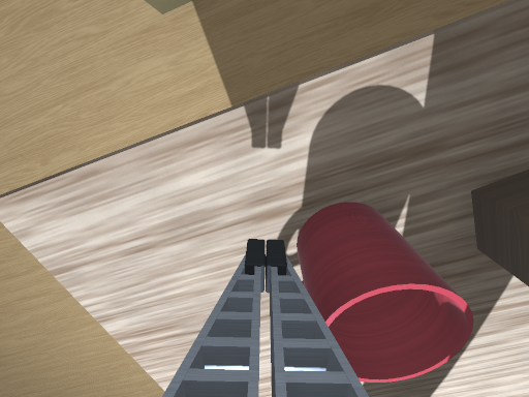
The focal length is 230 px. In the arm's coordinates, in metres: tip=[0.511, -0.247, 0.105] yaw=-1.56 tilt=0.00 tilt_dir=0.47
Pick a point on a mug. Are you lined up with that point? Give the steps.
Mug: at (383, 323)
Going straight down, the gripper lands at: (265, 205)
Gap right in the image ≈ 0.082 m
Gap up in the image ≈ -0.061 m
Image right, in the arm's axes = (cos(yaw), sin(yaw)) = (cos(-1.56), sin(-1.56)) = (0.011, -1.000)
Image up, in the arm's axes = (-sin(yaw), cos(yaw)) = (1.000, 0.011)
Move = gap right · image right + gap up · image up = 0.082 · (0.011, -1.000) + (-0.061) · (1.000, 0.011) = (-0.060, -0.083) m
Goal = tip + move = (0.511, -0.247) + (-0.060, -0.083) = (0.451, -0.330) m
Distance to move = √((-0.060)² + (-0.083)²) = 0.102 m
Lined up (within 0.02 m)? 0.102 ≥ 0.02, so no
